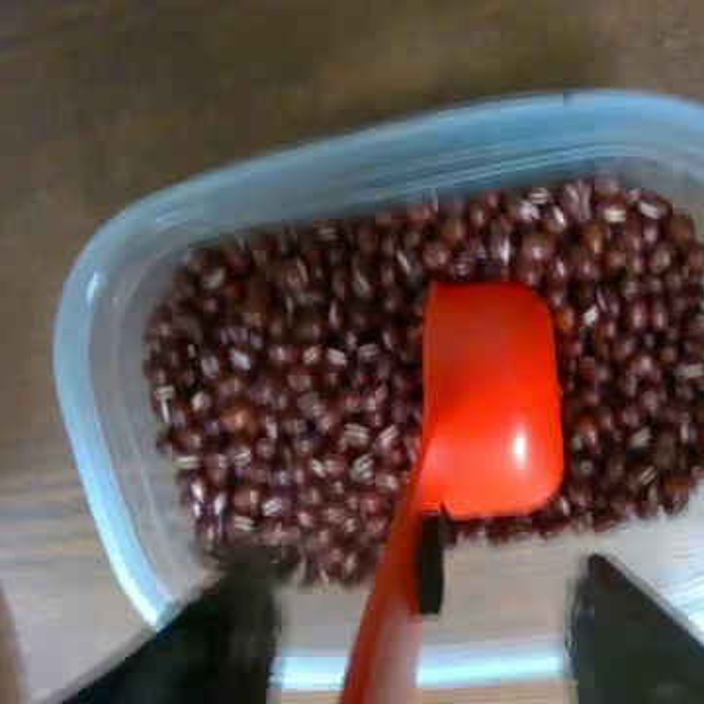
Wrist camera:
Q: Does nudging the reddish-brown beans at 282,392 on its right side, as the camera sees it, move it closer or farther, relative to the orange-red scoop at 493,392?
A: Farther
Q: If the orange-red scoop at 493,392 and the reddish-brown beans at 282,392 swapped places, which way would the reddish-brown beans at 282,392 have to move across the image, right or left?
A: Right
